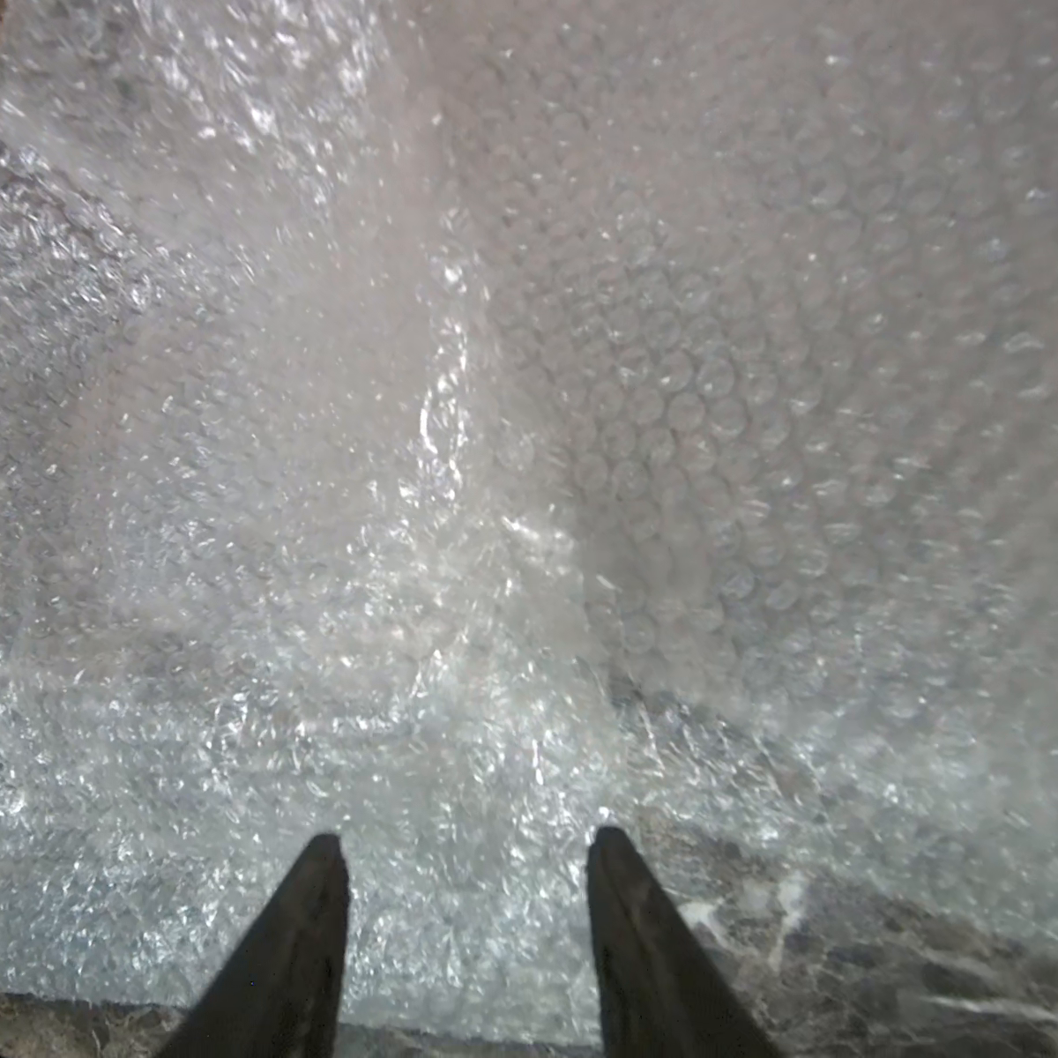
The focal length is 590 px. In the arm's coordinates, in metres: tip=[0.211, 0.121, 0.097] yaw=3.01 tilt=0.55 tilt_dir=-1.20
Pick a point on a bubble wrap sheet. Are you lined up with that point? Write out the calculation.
Bubble wrap sheet: pixel (154, 490)
Going straight down, the gripper lands at: (547, 717)
Offset right in the picture ≈ -0.140 m
Offset up in the picture ≈ 0.063 m
Picture right, in the arm's axes = (cos(yaw), sin(yaw)) = (cos(3.01), sin(3.01)) = (-0.991, 0.131)
Picture up, in the arm's axes = (-sin(yaw), cos(yaw)) = (-0.131, -0.991)
Move = offset right × picture right + offset up × picture up = -0.140 × (-0.991, 0.131) + 0.063 × (-0.131, -0.991) = (0.130, -0.081) m
Goal = tip + move = (0.211, 0.121) + (0.130, -0.081) = (0.341, 0.040) m
Length of the move = √(0.130² + (-0.081)²) = 0.153 m
Lined up (within 0.02 m)? 0.153 ≥ 0.02, so no
